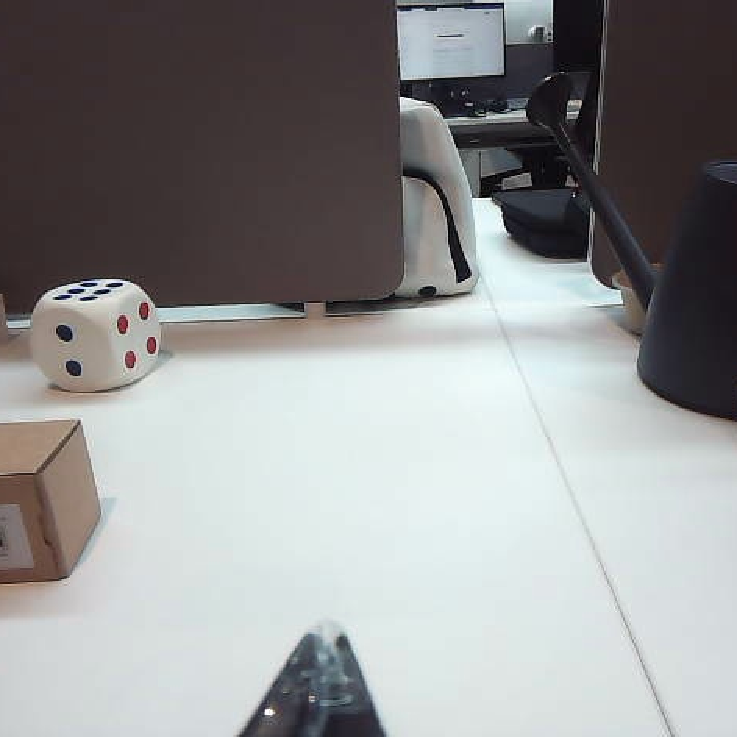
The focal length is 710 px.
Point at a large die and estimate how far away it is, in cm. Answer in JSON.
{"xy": [96, 327], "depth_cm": 59.9}
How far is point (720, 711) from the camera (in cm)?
29.7
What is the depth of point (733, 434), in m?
0.514
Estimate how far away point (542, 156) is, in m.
3.627
